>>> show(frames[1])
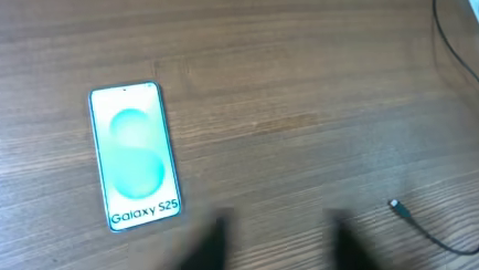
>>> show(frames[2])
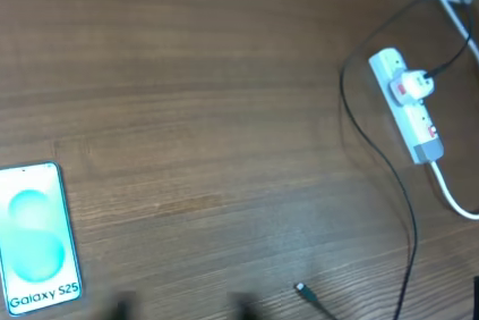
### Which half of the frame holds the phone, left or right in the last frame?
left

